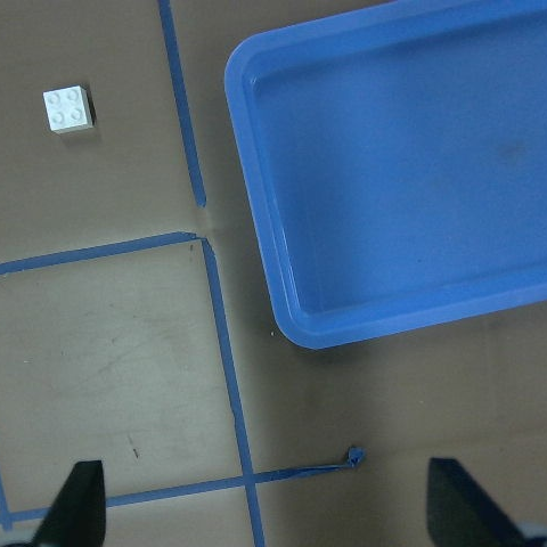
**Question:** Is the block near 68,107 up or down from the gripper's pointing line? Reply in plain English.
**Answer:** In the tool frame, pointing straight at the block near 68,107 requires the gripper to move up.

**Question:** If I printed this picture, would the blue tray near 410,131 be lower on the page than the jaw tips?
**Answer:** Nope.

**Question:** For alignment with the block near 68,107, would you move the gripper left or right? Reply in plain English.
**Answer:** From the hand's current position, the block near 68,107 is to the left.

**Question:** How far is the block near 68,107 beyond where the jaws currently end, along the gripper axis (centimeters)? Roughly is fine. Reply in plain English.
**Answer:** The forward distance from the fingertips along the tool axis to the block near 68,107 is 30 cm.

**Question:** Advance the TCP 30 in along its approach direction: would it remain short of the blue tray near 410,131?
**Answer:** Nope.

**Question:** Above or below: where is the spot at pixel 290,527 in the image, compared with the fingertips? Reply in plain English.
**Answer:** The spot at pixel 290,527 appears below the fingertips in the image.

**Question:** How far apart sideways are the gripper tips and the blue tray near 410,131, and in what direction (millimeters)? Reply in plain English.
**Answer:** The left/right gap between the gripper fingers and the blue tray near 410,131 measures 145 mm to the right.

